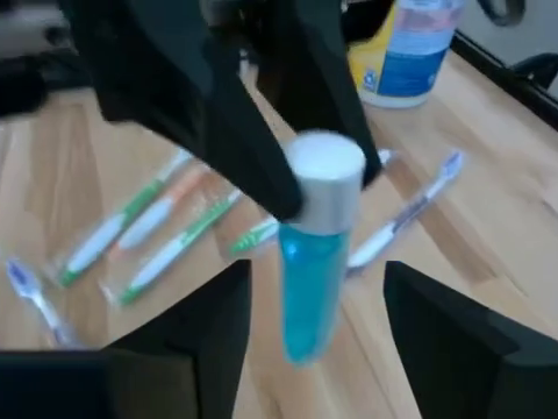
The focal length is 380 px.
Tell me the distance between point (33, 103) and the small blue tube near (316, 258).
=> 11.3 cm.
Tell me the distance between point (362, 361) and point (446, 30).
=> 33.5 cm.
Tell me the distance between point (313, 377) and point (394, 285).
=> 17.4 cm.
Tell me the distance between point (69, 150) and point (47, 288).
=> 16.2 cm.
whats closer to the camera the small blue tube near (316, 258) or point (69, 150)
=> The small blue tube near (316, 258).
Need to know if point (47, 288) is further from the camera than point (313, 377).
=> Yes.
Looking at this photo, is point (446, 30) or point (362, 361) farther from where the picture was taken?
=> Point (446, 30).
